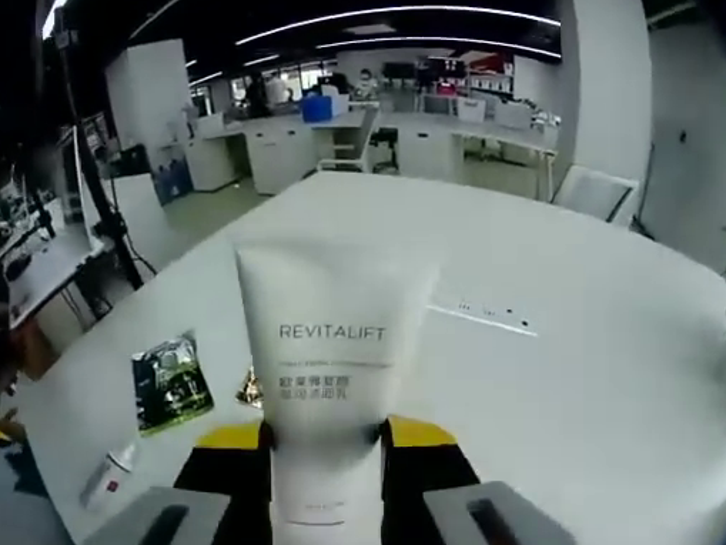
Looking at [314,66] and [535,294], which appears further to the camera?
[314,66]

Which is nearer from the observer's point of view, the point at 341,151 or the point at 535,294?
the point at 535,294

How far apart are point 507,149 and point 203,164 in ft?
14.074

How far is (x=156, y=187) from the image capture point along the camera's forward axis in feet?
10.376

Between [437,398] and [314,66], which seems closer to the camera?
[437,398]

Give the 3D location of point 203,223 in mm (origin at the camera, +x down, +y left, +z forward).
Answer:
(-499, 1538, 2601)

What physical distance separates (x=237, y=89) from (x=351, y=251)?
599.2 centimetres

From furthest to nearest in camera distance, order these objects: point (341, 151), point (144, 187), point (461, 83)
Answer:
point (461, 83) > point (341, 151) > point (144, 187)

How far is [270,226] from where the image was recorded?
2.365 ft

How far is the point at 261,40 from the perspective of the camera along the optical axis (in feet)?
13.520

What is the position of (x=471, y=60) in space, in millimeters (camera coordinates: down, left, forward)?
(-3730, -2024, 4084)

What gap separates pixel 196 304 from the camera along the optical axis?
47.8 centimetres

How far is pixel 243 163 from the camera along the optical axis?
11.682ft

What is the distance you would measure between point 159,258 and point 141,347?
1869mm

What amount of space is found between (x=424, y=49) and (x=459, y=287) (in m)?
5.484

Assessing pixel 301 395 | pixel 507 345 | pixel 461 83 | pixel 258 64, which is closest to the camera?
pixel 301 395

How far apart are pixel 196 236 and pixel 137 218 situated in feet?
2.544

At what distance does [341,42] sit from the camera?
14.175 ft

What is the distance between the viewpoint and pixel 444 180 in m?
2.225

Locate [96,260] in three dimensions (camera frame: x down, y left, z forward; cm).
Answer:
(-3.2, 51.2, 41.1)

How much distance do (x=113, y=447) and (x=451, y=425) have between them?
42.9cm

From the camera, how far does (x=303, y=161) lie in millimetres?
2608

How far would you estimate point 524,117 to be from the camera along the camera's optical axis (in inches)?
91.17
